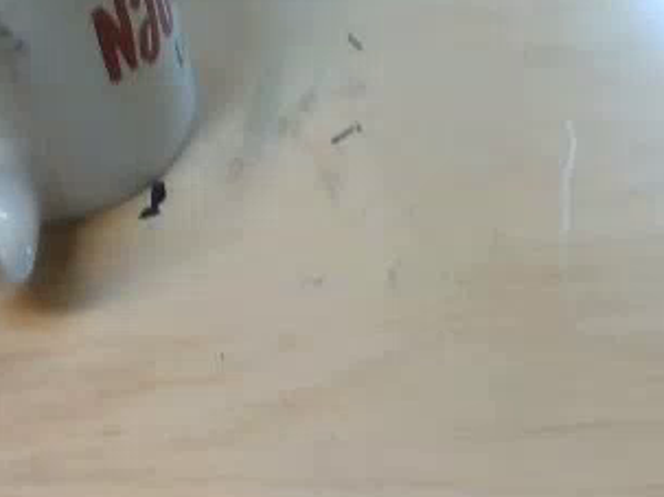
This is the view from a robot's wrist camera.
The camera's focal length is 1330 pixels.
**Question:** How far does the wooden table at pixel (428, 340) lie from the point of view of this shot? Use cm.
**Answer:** About 33.1 centimetres

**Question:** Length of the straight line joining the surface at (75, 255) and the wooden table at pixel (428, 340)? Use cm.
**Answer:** About 9.7 centimetres

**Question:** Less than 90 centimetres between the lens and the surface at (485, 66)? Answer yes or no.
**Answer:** Yes

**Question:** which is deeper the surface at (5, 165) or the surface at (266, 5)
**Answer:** The surface at (266, 5)

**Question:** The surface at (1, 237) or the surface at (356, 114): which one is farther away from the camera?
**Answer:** The surface at (356, 114)

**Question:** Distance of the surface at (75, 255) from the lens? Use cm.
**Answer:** About 35.7 centimetres

